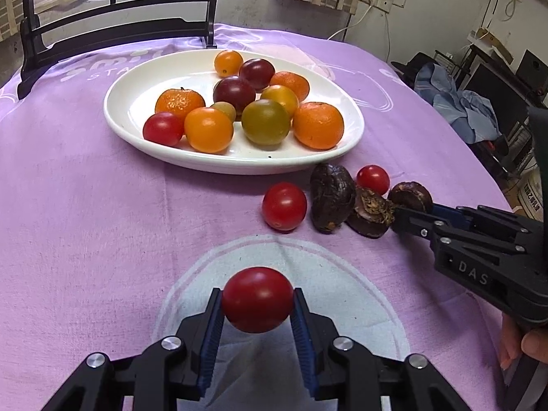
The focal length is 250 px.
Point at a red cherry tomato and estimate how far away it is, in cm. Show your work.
Position in the image: (256, 294)
Endpoints: (221, 300), (292, 300)
Apparent size = 292 - 221 = 71 px
True size ~ 3.2 cm
Depth = focal length * true size / apparent size = 250 * 3.2 / 71 = 11.3 cm
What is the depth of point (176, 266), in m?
0.144
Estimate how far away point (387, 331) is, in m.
0.141
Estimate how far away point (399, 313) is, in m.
0.149
